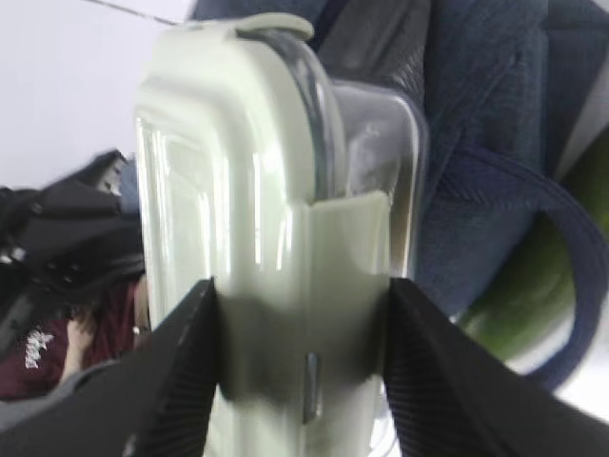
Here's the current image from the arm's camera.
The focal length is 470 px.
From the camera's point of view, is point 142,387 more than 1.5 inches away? yes
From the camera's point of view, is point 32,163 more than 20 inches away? yes
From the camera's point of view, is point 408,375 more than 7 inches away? no
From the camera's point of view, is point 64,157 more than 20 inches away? yes
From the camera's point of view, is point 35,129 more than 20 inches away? yes
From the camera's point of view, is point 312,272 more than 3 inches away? yes
